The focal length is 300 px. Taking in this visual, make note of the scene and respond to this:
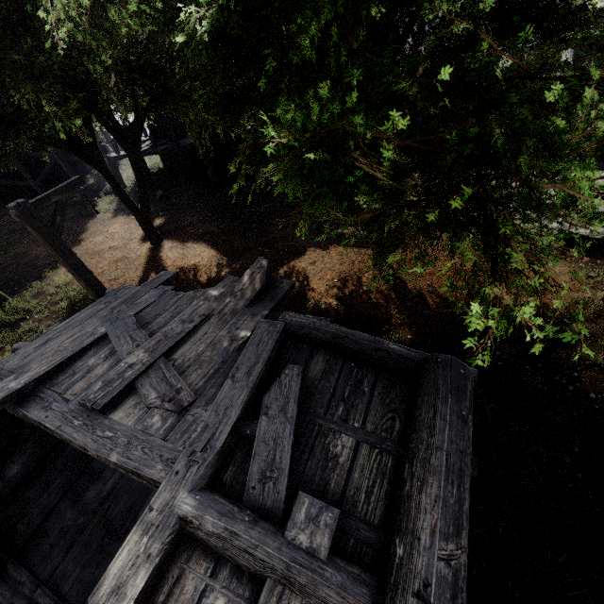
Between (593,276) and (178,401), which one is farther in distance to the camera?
(593,276)

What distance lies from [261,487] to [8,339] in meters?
12.6

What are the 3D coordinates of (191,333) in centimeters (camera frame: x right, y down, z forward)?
(-174, 50, 474)

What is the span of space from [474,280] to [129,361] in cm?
877

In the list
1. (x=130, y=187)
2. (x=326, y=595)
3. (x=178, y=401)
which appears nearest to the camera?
(x=326, y=595)

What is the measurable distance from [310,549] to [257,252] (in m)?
10.5

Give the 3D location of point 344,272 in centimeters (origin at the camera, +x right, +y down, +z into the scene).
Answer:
(144, -100, 1013)

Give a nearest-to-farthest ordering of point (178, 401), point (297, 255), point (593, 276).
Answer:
point (178, 401) < point (593, 276) < point (297, 255)

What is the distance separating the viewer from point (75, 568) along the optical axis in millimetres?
5340

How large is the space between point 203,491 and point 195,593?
0.71 metres

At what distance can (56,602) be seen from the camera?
496cm

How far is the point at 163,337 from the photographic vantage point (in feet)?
15.1

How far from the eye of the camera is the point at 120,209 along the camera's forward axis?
17.6 meters

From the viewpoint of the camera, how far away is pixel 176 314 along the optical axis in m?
5.27

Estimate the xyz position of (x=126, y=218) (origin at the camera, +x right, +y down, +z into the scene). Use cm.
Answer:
(-956, -456, 1648)

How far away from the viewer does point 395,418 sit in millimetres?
3285

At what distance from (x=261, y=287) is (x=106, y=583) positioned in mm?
3819

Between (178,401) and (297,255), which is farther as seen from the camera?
(297,255)

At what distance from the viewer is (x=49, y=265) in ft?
45.5

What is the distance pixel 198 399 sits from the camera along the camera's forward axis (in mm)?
3529

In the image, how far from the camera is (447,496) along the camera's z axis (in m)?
2.40

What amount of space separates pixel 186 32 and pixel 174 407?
13.4 ft

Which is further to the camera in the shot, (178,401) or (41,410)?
(41,410)
